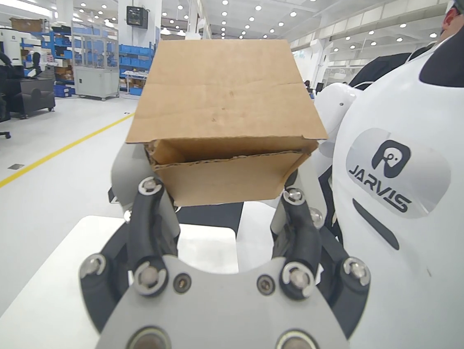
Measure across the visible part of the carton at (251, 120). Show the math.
Physical size ≈ 8.7 cm
Edges: (131, 125), (320, 118)
Apparent size = sqrt((320 - 131)^2 + (125 - 118)^2) = 189 px
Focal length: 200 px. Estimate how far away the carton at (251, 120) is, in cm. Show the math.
Depth = focal length * physical size / apparent size = 200 * 8.7 / 189 = 9.2 cm
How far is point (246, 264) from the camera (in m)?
1.401
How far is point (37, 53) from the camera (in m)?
3.656
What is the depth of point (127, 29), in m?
6.075
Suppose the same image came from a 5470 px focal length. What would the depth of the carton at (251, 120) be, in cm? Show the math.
Depth = focal length * physical size / apparent size = 5470 * 8.7 / 189 = 251.8 cm
